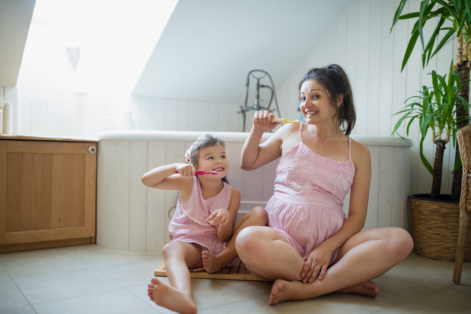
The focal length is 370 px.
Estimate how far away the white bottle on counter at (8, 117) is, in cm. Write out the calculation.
Opposite edges: (7, 101), (7, 134)
Real size ≈ 17.1 cm
Size in pixels = 134 - 101 = 33 px
Distance from the camera = focal length × real size / size in pixels = 370 × 17.1 / 33 = 191.7 cm
